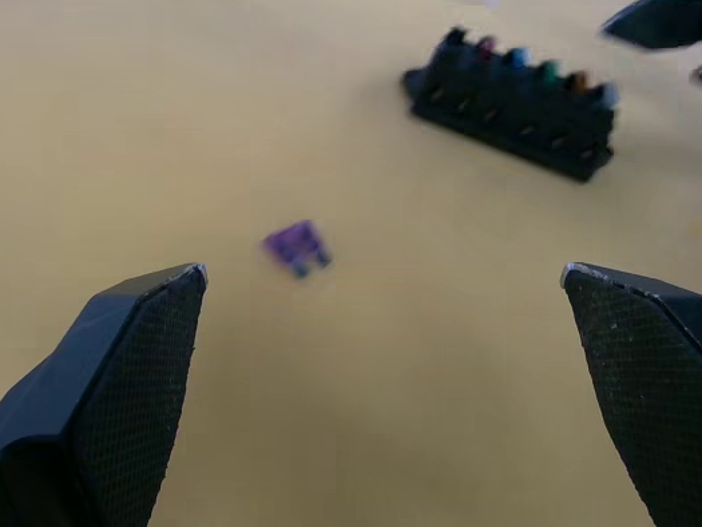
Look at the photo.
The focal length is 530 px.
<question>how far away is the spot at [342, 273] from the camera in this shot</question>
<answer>192 millimetres.</answer>
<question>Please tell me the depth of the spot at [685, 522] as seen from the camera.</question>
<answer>70 millimetres.</answer>
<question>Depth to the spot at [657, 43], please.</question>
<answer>262 millimetres.</answer>
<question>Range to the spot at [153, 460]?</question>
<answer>75 millimetres.</answer>
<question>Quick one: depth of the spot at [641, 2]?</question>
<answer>256 millimetres.</answer>
